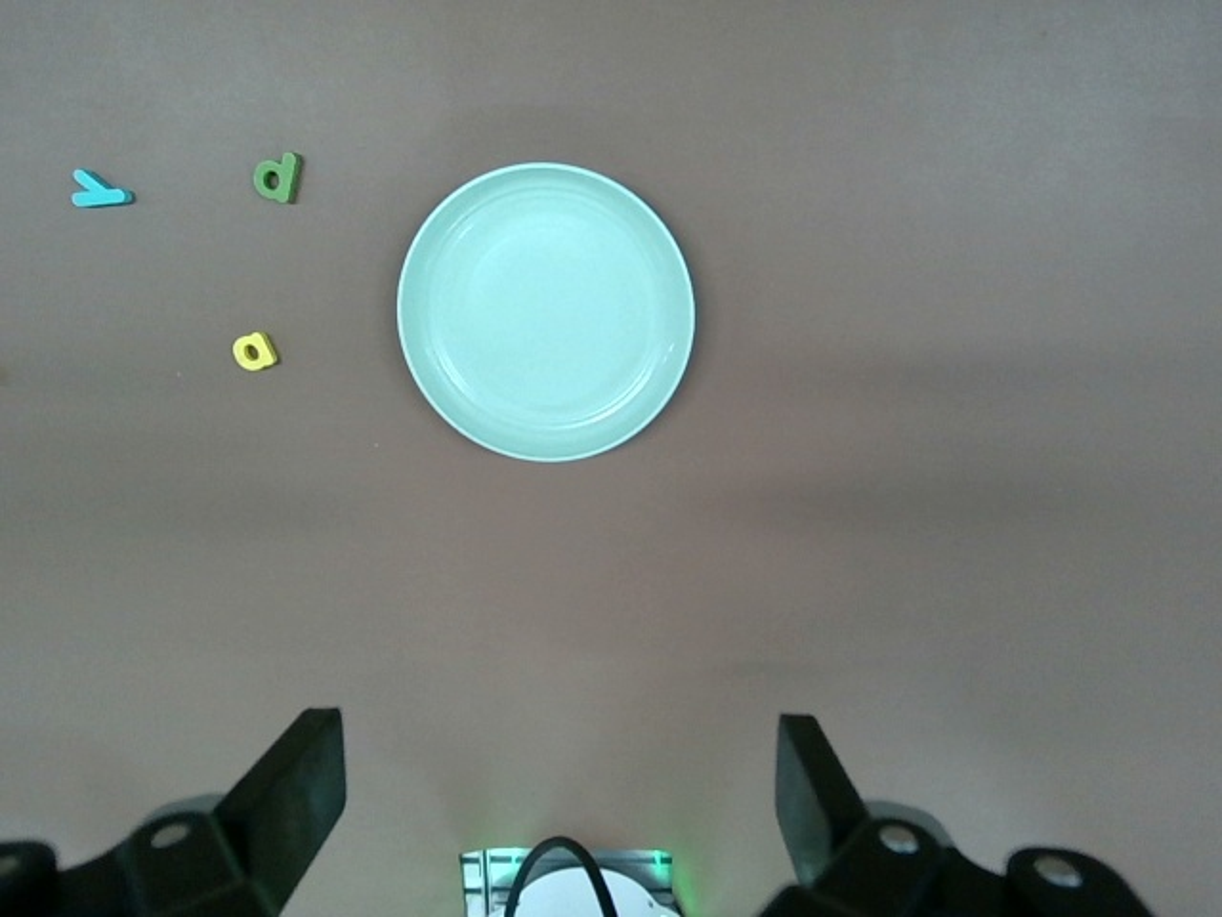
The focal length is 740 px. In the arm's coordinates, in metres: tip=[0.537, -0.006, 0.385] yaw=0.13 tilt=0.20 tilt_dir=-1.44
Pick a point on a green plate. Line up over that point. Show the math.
Green plate: at (548, 310)
Where the gripper would land: (594, 379)
Offset right in the picture: about -0.031 m
Offset up in the picture: about 0.049 m
Picture right, in the arm's axes = (cos(yaw), sin(yaw)) = (cos(0.13), sin(0.13)) = (0.992, 0.130)
Picture up, in the arm's axes = (-sin(yaw), cos(yaw)) = (-0.130, 0.992)
Move = offset right * picture right + offset up * picture up = -0.031 * (0.992, 0.130) + 0.049 * (-0.130, 0.992) = (-0.037, 0.045) m
Goal = tip + move = (0.537, -0.006) + (-0.037, 0.045) = (0.500, 0.039) m
Length of the move = sqrt((-0.037)^2 + 0.045^2) = 0.058 m
Lined up to begin with (within 0.02 m)? 0.058 >= 0.02, so no
